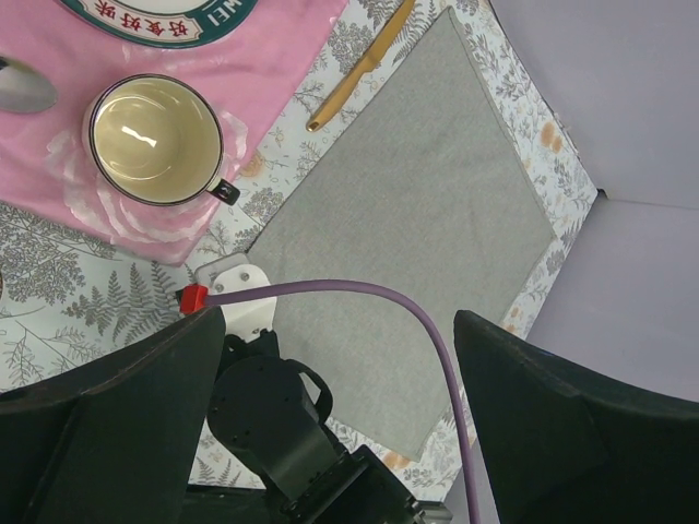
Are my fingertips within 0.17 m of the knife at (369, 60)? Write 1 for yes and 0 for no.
0

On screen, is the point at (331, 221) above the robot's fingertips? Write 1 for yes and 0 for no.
1

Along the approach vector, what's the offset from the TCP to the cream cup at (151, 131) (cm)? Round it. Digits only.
23

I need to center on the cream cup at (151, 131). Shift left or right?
left

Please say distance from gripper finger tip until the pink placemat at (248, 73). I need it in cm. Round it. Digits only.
32

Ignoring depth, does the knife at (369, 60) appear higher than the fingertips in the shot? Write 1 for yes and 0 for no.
1

